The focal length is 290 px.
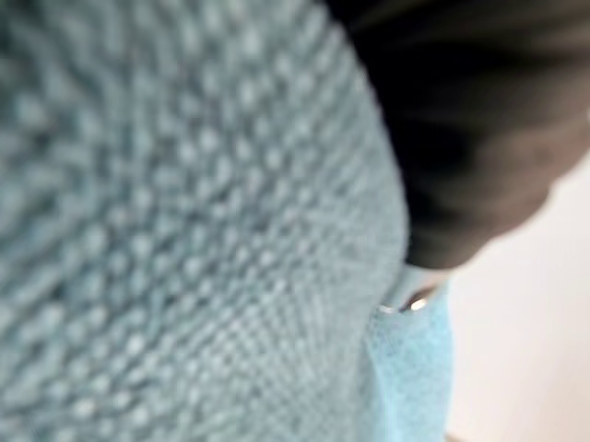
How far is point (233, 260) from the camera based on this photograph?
6.0cm

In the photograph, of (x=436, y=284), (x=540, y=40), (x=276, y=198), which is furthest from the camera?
(x=436, y=284)

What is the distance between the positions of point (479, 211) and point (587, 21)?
0.047 metres

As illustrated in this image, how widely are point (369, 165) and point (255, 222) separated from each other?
33 mm

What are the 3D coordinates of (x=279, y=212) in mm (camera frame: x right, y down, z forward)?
(-4, -6, 63)

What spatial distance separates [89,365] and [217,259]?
0.090 ft

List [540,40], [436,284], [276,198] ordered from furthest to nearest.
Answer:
[436,284] > [276,198] > [540,40]

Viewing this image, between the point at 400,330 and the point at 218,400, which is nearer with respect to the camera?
the point at 218,400

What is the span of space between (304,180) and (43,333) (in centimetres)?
5.4

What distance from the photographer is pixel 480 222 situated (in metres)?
0.072

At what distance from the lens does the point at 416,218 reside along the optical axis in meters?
0.075

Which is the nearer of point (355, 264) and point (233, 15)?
point (233, 15)

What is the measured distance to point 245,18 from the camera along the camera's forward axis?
0.052 meters

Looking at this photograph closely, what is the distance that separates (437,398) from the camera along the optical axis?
0.127 m

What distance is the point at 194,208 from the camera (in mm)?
65

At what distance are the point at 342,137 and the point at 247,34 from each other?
28 millimetres

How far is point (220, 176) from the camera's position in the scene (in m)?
0.056

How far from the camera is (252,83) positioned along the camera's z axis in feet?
0.178

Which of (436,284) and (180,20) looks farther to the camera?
(436,284)

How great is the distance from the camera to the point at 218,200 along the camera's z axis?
5.7cm

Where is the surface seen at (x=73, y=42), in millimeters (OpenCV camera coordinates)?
(-33, -29, 42)

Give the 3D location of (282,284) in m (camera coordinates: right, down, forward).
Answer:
(-0.004, 0.011, 0.067)

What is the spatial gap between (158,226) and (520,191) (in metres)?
0.088
